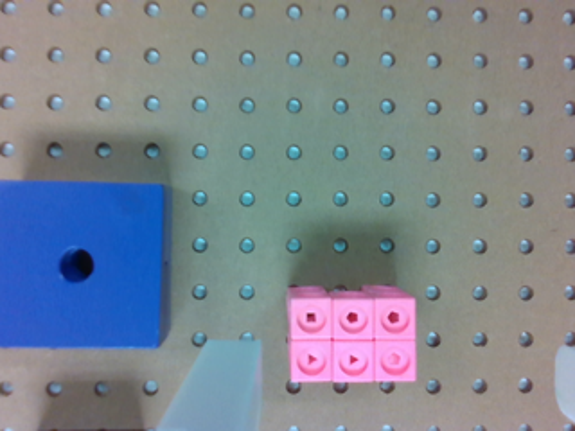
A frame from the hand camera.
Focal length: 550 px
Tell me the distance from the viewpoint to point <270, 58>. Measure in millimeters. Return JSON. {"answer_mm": 299}
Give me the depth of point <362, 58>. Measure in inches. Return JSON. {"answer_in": 11.9}
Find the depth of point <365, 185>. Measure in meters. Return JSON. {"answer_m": 0.301}
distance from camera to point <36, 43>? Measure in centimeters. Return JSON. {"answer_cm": 29.5}
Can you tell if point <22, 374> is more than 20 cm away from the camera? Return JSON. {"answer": true}
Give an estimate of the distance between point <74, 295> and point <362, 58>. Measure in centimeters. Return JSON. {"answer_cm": 19.2}
